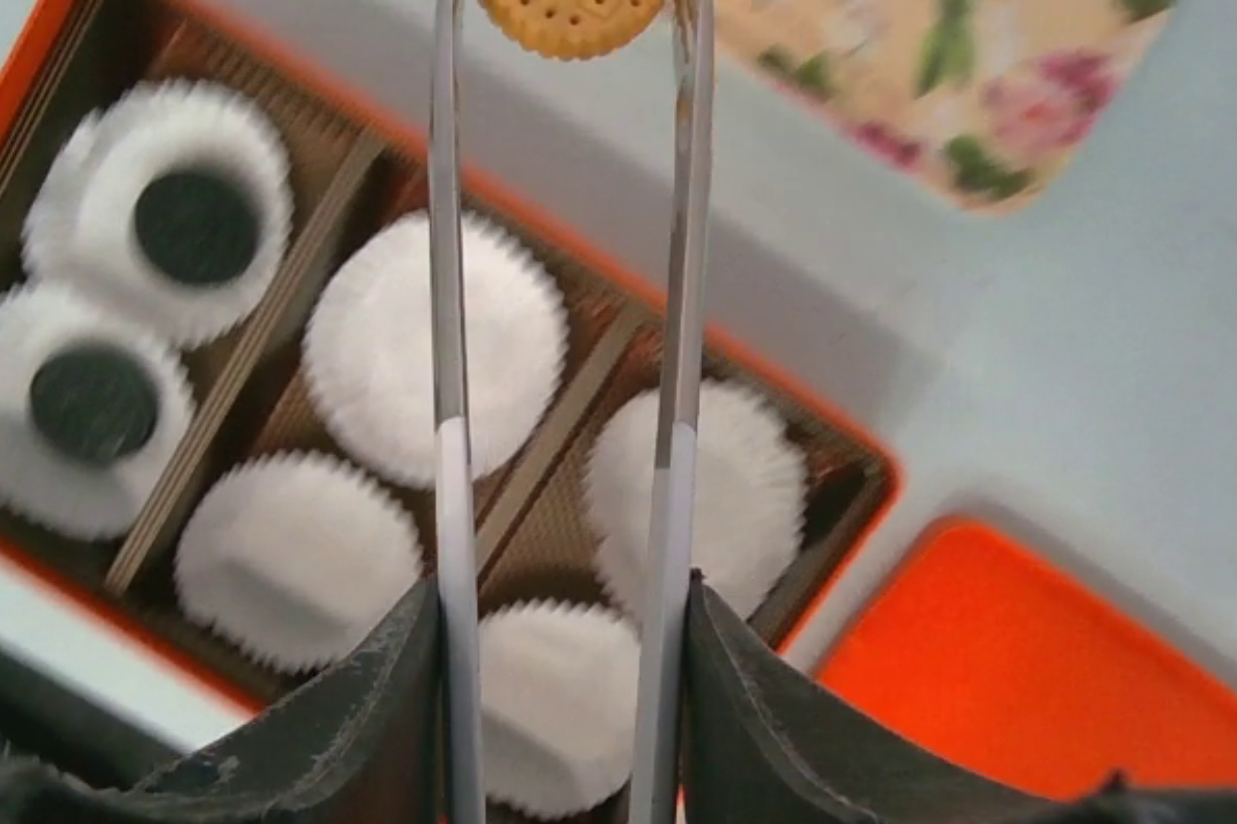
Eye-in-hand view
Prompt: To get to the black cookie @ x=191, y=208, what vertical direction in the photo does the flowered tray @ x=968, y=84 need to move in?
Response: down

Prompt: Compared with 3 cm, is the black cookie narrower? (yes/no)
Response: no

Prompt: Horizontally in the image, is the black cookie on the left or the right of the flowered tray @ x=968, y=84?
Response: left

